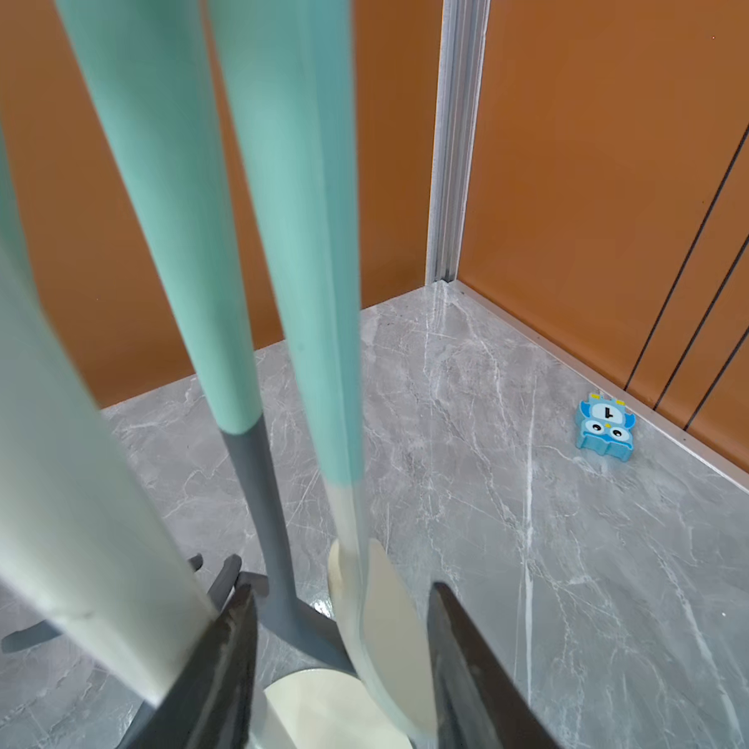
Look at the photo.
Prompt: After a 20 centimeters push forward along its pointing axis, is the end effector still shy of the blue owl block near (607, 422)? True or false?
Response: True.

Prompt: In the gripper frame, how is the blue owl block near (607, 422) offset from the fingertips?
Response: Right 0.279 meters / down 0.162 meters / forward 0.314 meters.

